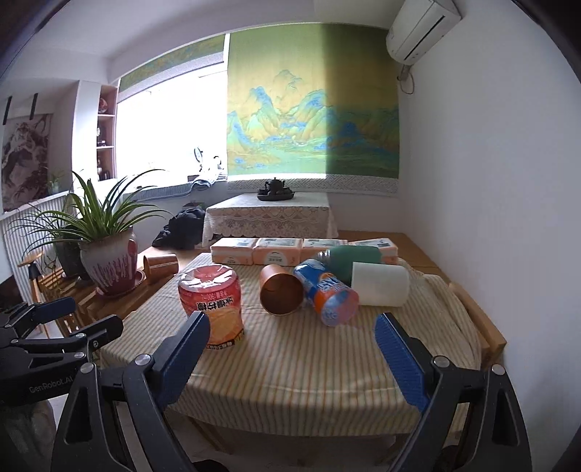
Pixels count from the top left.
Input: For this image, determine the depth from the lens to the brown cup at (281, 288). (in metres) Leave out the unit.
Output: 0.36
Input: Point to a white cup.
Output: (379, 283)
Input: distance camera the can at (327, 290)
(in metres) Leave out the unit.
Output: 0.32
